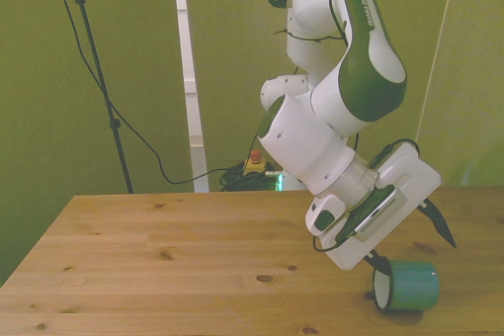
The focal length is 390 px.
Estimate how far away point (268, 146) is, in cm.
54.3
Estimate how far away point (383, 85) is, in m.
0.490
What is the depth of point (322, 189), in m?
0.547
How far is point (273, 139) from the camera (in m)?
0.531
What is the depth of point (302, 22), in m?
0.665
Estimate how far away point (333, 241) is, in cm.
58.8
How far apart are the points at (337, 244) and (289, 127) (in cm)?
19.4
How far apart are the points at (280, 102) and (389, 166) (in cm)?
18.1
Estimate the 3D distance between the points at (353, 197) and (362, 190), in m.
0.015
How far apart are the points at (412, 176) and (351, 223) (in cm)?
10.9
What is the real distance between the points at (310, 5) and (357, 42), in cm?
17.0
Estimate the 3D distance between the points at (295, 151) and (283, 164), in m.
0.033
